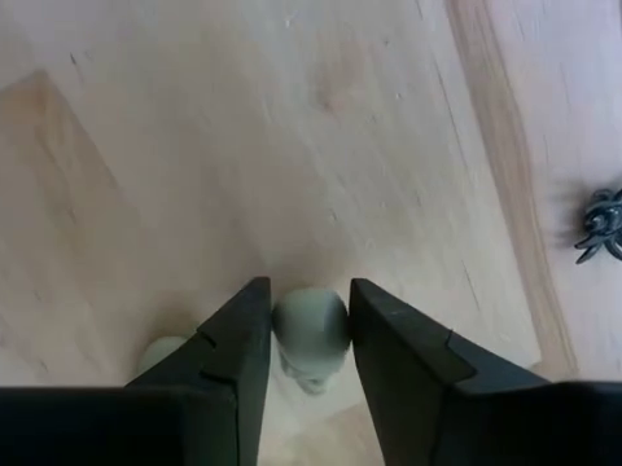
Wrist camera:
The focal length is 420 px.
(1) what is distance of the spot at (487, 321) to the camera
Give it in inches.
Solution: Around 5.3in.
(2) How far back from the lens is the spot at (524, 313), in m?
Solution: About 0.136m.
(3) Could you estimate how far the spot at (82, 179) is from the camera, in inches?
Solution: Depth: 3.7in.
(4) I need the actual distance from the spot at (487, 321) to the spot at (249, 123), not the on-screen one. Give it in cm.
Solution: Best guess: 9.4cm.
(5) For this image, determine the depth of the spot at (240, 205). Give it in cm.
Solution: The camera is 10.4cm from the spot at (240, 205).
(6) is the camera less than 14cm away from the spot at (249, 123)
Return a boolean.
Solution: true
